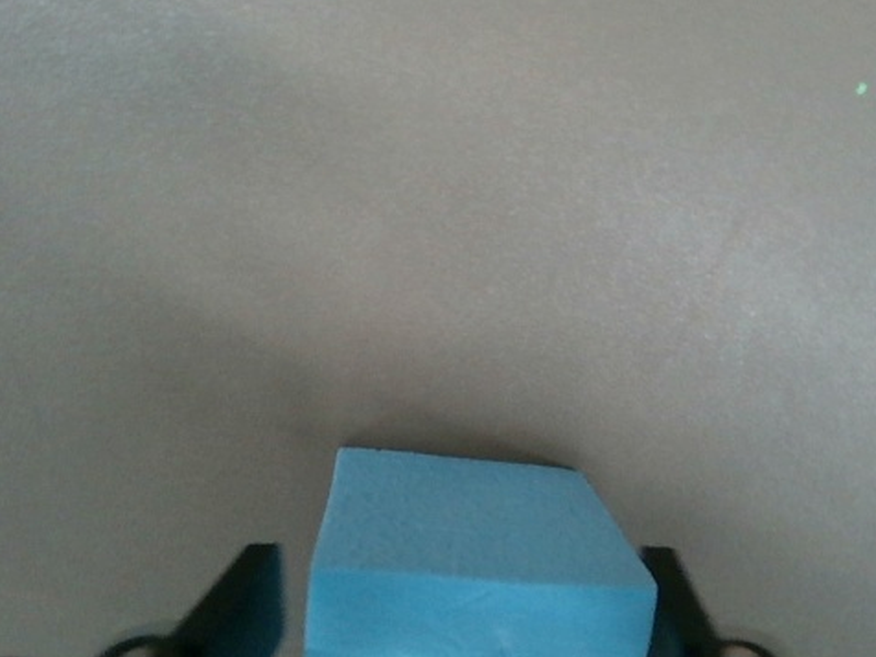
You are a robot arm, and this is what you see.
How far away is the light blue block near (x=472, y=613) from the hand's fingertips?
Approx. 51 mm
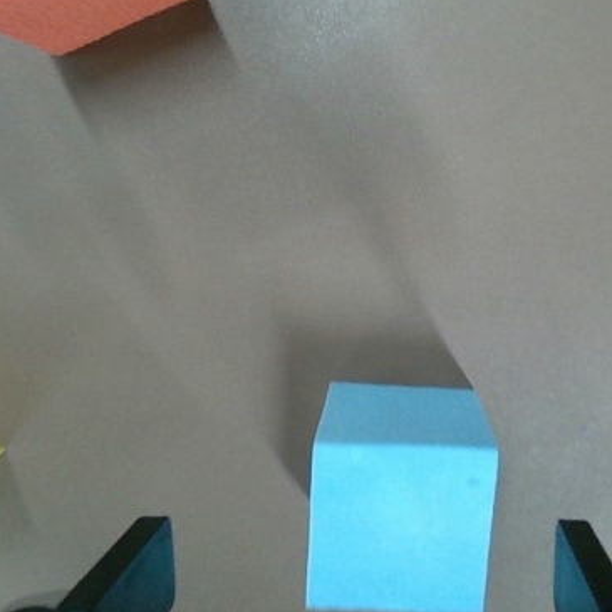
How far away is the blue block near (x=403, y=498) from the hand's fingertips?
Approx. 49 mm
